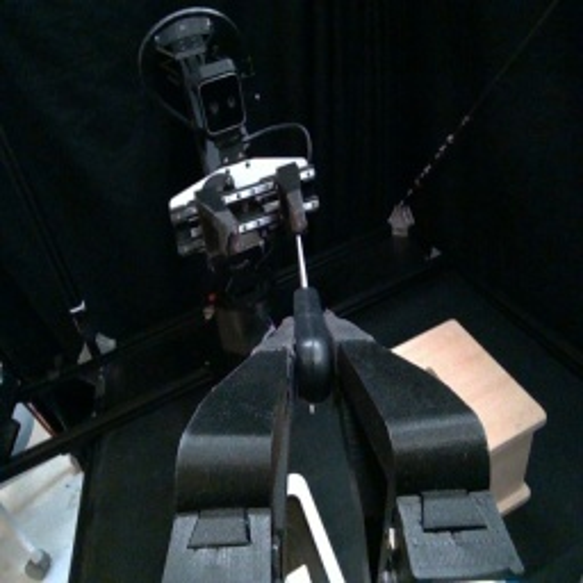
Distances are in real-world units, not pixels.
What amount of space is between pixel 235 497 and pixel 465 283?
0.75 m

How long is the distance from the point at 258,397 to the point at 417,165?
0.79 m

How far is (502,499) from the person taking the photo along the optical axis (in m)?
0.41

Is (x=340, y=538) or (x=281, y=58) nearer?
(x=340, y=538)

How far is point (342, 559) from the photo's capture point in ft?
1.34

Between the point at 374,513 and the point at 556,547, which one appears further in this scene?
the point at 556,547

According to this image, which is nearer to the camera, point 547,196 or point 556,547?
point 556,547

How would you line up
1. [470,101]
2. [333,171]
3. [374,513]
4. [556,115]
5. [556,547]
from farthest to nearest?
[333,171] → [470,101] → [556,115] → [556,547] → [374,513]

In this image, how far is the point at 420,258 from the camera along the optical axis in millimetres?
810

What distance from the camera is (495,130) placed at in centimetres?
58.2

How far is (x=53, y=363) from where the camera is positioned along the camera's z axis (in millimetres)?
736

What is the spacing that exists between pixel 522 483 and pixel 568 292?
0.817 feet

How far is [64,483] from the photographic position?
1387 millimetres

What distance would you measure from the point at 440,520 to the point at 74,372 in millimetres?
796

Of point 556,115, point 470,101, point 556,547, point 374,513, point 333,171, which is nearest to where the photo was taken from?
point 374,513

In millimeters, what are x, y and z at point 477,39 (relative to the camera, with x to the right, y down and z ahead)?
(297, -303, 572)

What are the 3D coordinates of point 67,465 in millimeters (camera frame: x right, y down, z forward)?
(-925, 540, 1447)

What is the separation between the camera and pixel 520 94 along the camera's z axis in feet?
1.73

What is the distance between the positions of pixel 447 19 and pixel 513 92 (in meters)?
0.16

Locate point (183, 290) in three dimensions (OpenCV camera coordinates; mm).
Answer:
(-239, 1, 776)

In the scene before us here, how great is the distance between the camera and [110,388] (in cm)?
69.3

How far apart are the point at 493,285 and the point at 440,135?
0.24m

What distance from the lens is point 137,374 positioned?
0.71 m
